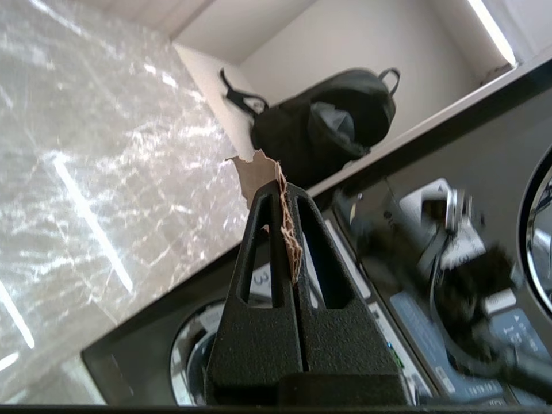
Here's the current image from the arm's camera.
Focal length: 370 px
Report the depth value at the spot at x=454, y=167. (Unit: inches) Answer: 29.3 inches from the camera.
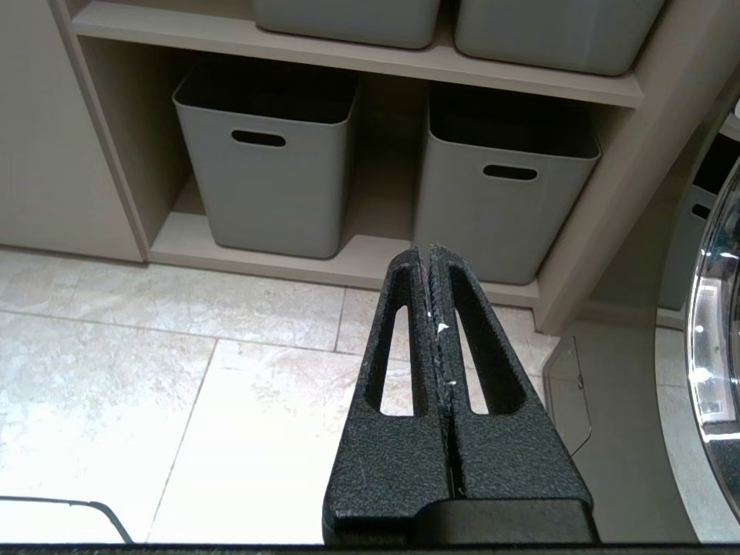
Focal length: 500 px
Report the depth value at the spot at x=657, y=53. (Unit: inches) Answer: 23.6 inches from the camera.
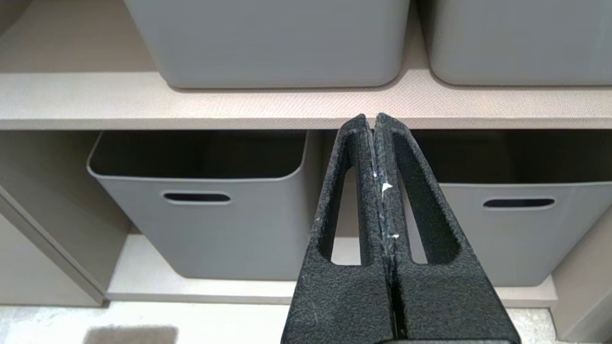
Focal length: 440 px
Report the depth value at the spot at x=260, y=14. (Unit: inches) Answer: 13.8 inches from the camera.
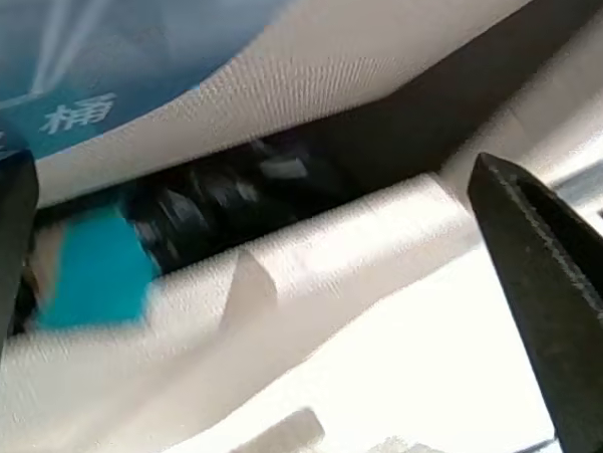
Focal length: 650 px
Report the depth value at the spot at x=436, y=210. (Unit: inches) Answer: 8.6 inches from the camera.
